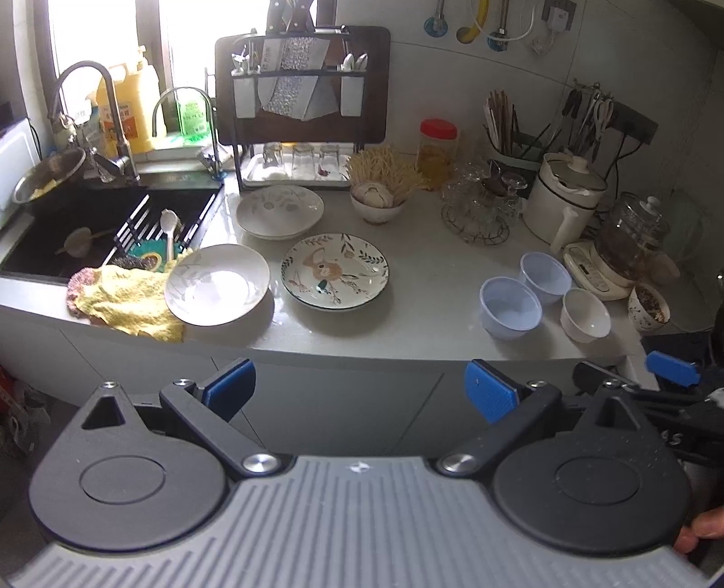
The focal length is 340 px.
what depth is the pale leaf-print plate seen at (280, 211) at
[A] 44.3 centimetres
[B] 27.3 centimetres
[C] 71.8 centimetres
C
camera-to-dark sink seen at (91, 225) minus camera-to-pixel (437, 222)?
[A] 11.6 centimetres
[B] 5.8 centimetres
A
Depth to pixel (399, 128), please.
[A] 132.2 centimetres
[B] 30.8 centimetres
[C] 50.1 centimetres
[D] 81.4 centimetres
D
